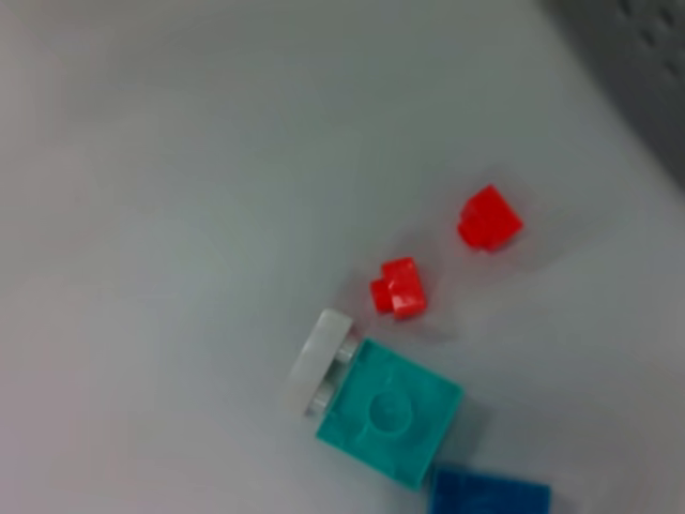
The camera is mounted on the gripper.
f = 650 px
<question>If told to leave out the narrower object, which of the red block at <488, 224> or the teal block at <391, 412> would you keep?</question>
<answer>The teal block.</answer>
<question>If held right in front of the wrist camera, which would block less of the view, the teal block at <391, 412> or the red block at <488, 224>?</question>
<answer>The red block.</answer>
